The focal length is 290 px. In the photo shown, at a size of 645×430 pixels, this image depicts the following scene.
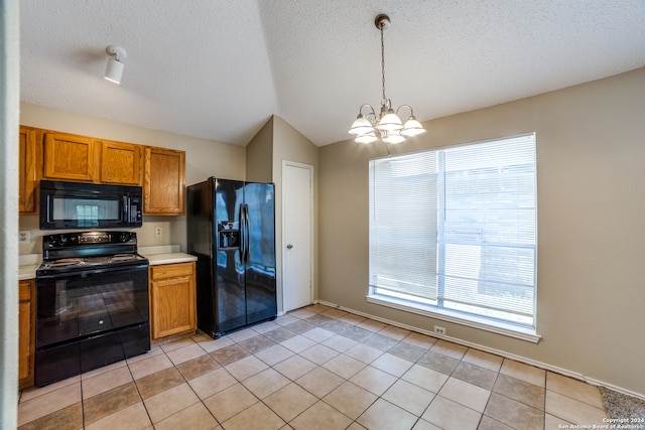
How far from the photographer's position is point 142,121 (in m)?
3.36

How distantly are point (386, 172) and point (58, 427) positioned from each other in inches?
148

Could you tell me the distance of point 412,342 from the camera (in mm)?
3170

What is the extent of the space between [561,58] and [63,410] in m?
4.68

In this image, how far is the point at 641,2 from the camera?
6.02 ft

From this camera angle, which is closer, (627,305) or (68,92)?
(627,305)

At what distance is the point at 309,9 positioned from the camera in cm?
227

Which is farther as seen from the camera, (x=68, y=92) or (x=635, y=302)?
(x=68, y=92)

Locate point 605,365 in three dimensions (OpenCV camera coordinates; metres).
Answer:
(2.33, 1.24, 2.35)

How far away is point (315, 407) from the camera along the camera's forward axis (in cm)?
215

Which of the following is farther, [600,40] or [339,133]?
[339,133]

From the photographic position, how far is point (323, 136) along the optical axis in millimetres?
4145

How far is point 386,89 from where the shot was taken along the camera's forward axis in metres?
3.01

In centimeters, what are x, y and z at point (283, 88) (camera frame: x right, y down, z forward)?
(-44, -145, 326)

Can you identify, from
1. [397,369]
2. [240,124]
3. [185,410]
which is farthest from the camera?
[240,124]

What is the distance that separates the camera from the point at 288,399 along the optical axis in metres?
2.24

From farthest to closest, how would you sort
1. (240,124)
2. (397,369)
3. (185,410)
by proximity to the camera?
(240,124)
(397,369)
(185,410)

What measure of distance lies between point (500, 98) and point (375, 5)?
154cm

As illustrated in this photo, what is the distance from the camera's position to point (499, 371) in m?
2.60

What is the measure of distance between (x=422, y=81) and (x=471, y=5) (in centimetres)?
79

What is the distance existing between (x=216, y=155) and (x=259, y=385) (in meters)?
3.04

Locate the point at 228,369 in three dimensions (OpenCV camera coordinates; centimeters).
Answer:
(-87, 143, 265)

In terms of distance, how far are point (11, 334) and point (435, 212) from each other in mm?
3369
